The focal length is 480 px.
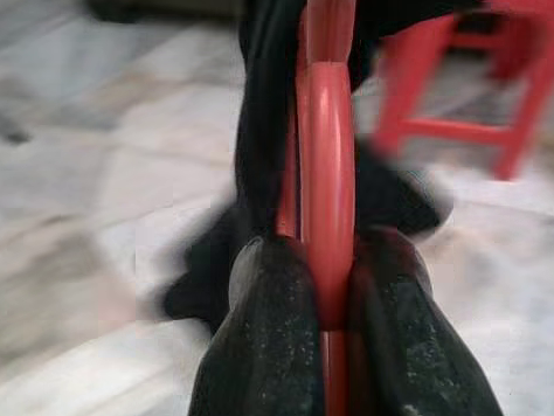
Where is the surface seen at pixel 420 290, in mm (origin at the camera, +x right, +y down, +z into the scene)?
(21, 12, 68)

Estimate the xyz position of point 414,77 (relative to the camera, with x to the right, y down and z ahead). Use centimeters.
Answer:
(26.5, -25.0, 90.4)

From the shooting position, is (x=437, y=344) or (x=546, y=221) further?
(x=546, y=221)

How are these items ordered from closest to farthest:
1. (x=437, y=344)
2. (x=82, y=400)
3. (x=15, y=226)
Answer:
1. (x=437, y=344)
2. (x=82, y=400)
3. (x=15, y=226)

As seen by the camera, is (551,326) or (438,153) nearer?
(551,326)

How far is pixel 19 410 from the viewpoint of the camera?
781mm

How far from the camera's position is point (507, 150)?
997mm

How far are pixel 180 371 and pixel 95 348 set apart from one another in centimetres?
15.9

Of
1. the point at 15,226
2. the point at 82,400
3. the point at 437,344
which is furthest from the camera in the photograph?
the point at 15,226

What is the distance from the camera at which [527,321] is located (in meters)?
0.868

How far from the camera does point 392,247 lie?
0.264ft

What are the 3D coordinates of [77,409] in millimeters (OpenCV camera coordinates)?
(-332, 336, 777)

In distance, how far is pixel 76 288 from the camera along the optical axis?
885 millimetres

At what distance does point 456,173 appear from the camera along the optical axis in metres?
1.066

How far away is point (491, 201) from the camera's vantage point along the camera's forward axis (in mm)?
1028

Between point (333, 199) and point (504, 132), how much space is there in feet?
3.290

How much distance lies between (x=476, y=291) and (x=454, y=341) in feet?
3.054

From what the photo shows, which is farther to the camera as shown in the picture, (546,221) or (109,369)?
(546,221)

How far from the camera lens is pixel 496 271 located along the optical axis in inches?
36.55

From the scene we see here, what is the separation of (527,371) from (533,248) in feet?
0.870

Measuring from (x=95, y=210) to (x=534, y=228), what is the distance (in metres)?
0.926

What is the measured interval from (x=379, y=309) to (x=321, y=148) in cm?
3.6

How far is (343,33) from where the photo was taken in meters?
0.094
